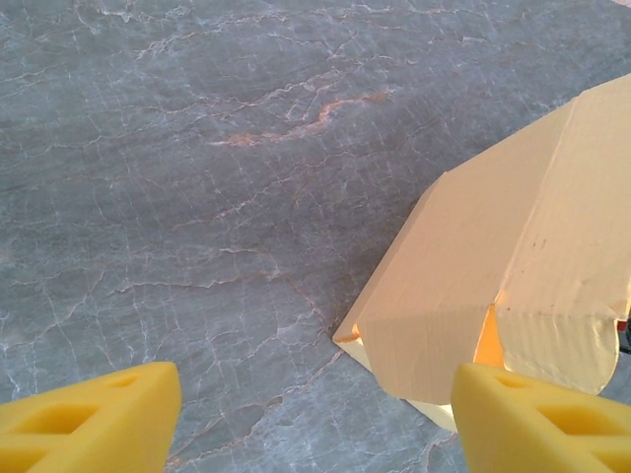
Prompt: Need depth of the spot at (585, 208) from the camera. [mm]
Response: The spot at (585, 208) sits about 143 mm away.

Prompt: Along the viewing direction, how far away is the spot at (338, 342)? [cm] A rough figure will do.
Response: The depth is 26 cm.

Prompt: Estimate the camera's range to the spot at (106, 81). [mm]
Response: It's 262 mm away.

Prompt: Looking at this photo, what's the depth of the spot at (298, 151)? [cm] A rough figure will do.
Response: That's 30 cm.

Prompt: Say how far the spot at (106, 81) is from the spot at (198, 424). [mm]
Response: Just about 230 mm.

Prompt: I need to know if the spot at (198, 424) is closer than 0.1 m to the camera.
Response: No

